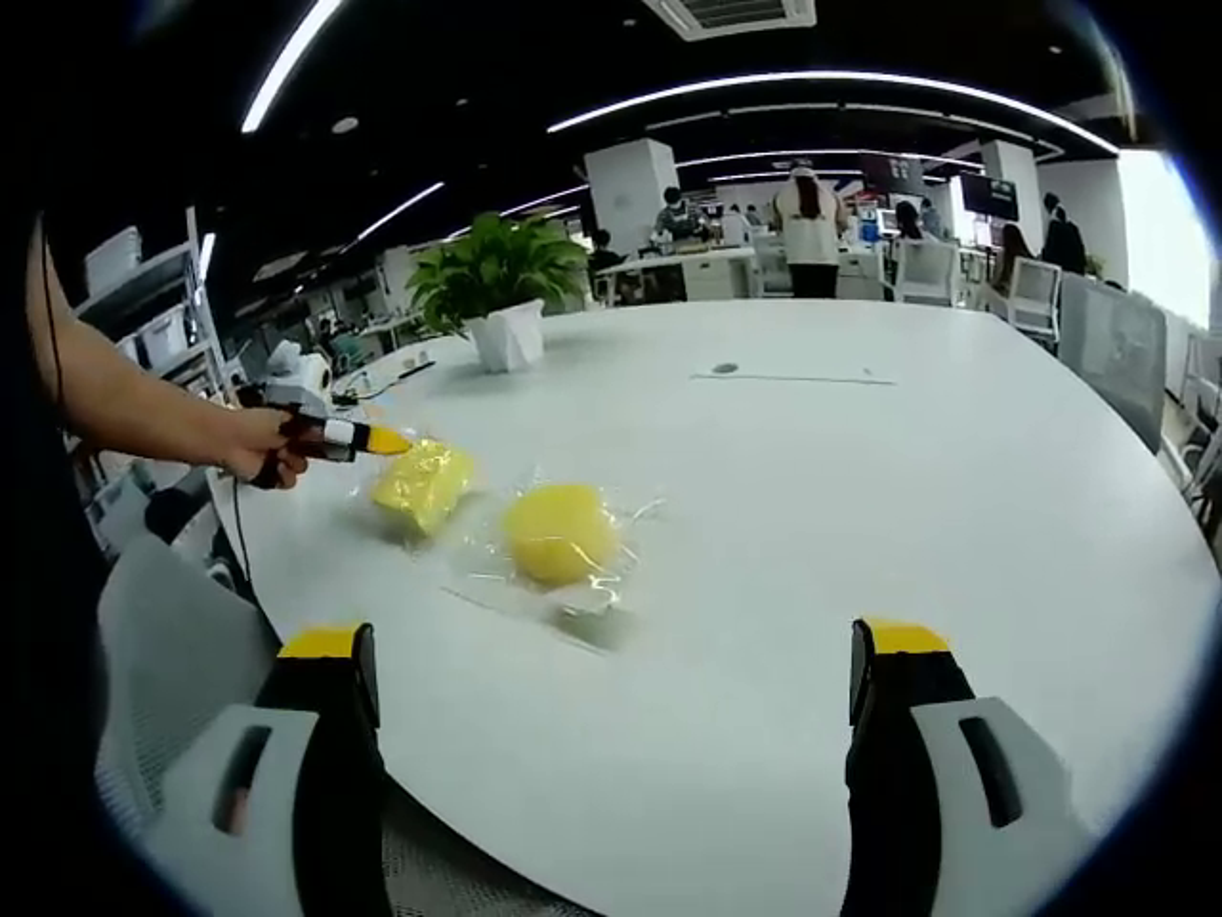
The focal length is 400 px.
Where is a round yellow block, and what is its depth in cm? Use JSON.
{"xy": [558, 530], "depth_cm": 26.3}
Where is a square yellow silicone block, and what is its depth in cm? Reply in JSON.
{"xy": [424, 482], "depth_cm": 35.8}
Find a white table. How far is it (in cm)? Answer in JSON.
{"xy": [917, 478], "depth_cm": 27.6}
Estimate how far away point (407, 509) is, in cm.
33.1
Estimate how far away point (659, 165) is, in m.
4.767
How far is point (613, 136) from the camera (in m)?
4.319
